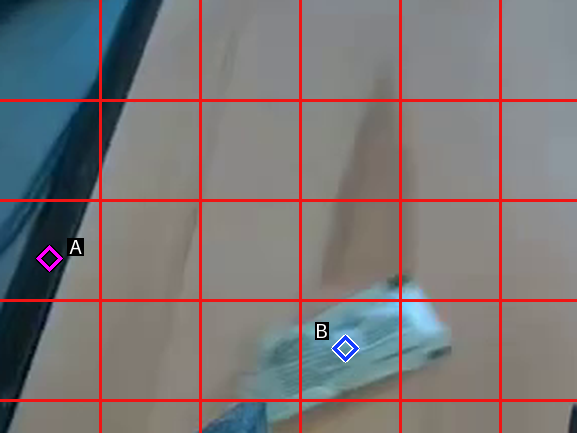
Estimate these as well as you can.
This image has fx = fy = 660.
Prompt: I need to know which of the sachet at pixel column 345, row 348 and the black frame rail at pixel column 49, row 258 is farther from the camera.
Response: the black frame rail

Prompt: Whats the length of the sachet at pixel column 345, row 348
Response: Estimated 65 millimeters.

